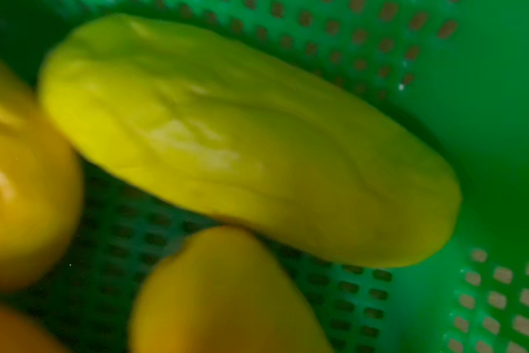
max dimension of the yellow mango at [212, 125]	0.132 m
distance from camera to the yellow mango at [212, 125]	0.123 m
